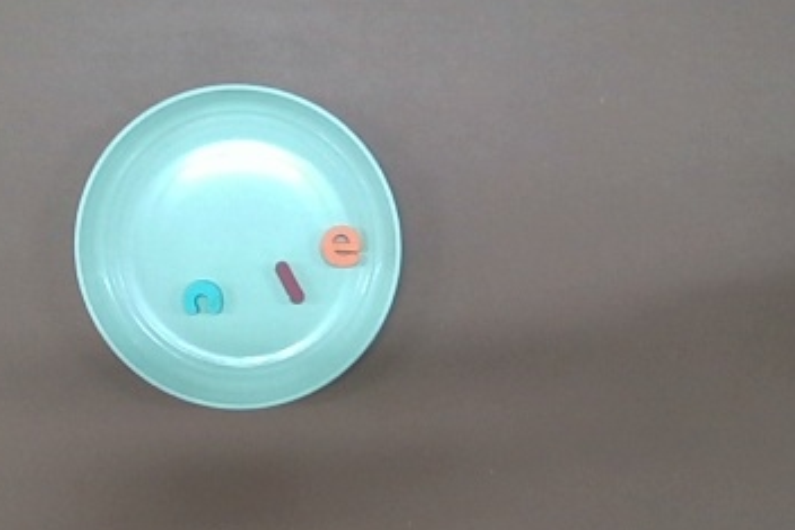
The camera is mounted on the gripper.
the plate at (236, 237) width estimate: 19.7 cm
